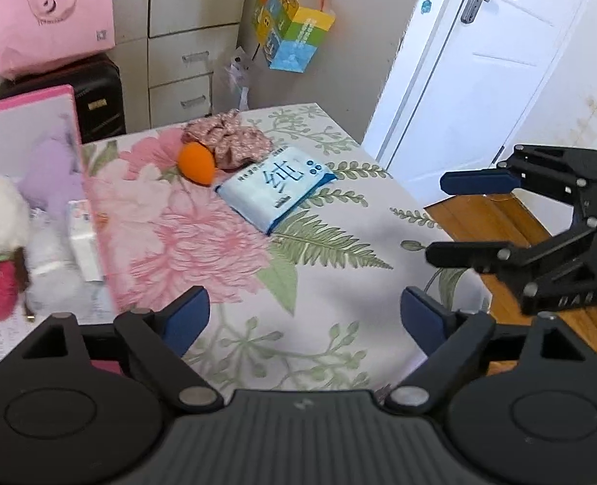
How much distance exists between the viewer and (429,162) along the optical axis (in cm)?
113.9

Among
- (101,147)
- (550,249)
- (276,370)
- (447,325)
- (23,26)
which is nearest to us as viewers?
(447,325)

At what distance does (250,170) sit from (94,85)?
60.0 cm

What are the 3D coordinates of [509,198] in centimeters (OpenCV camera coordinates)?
(102.7, -19.0, 153.3)

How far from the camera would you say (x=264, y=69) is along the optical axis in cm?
108.3

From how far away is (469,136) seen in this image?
3.780 feet

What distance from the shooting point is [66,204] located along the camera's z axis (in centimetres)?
26.1

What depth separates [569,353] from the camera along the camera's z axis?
6.6cm

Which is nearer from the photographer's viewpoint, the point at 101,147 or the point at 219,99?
the point at 101,147

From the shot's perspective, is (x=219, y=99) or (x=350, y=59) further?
(x=219, y=99)

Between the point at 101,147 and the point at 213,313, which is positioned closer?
the point at 213,313

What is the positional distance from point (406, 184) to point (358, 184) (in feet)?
2.586

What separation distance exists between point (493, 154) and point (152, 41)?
4.716 feet

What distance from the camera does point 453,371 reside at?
69 millimetres

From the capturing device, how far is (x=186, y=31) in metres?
0.974

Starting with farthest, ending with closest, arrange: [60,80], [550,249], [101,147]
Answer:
1. [60,80]
2. [101,147]
3. [550,249]

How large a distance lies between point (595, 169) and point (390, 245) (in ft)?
0.821

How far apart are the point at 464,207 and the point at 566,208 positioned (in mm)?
495

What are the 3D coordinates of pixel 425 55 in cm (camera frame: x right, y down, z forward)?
(29.9, -42.9, 72.0)

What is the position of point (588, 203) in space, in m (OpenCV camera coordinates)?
(0.176, -0.018, 0.167)

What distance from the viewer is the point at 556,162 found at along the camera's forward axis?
0.201 m

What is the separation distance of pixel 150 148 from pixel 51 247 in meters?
0.208

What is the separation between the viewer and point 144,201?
36.5cm
